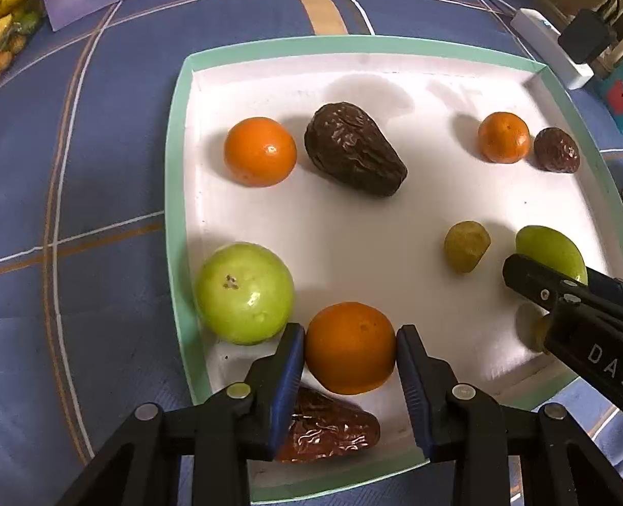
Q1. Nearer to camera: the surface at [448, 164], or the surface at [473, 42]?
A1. the surface at [448, 164]

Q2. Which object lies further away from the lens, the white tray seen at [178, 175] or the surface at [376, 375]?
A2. the white tray seen at [178, 175]

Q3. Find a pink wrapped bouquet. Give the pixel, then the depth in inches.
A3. no pink wrapped bouquet in view

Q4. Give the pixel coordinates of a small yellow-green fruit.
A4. [467, 245]

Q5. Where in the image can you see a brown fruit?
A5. [326, 431]

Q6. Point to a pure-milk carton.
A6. not in frame

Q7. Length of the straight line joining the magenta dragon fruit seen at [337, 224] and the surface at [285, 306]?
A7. no magenta dragon fruit in view

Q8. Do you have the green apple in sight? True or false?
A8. true

